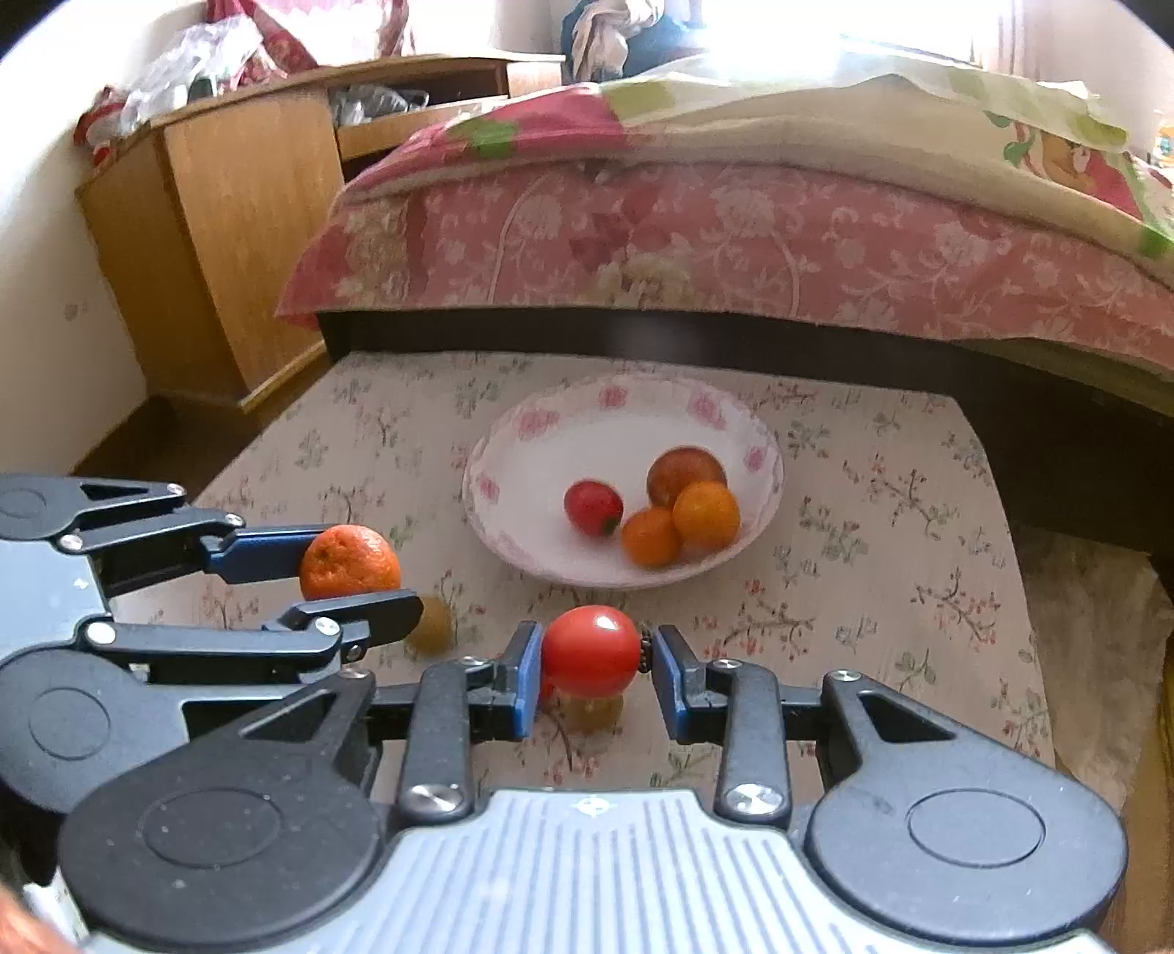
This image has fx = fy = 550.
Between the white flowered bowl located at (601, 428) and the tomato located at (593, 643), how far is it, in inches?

9.7 inches

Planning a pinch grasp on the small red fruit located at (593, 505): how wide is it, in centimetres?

3.3 centimetres

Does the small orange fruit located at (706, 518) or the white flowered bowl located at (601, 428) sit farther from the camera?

The white flowered bowl

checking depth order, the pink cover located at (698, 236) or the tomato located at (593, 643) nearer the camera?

The tomato

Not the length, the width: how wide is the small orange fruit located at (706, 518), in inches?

1.3 inches

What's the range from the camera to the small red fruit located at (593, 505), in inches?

11.3 inches

